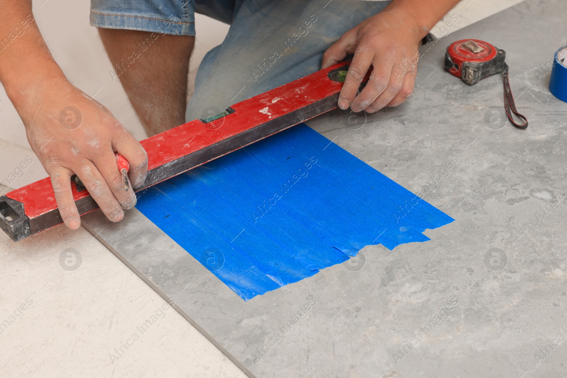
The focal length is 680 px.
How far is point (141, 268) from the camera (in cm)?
67.5
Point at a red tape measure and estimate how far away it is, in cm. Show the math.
Location: (482, 67)
Edge pixels: (456, 42), (527, 126)
Apparent size = sqrt((527 - 456)^2 + (126 - 42)^2) = 110 px
Actual size ≈ 14.0 cm
Distance from the camera = focal length * actual size / apparent size = 680 * 14.0 / 110 = 86.5 cm
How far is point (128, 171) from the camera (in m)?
0.670
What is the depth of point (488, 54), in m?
0.868
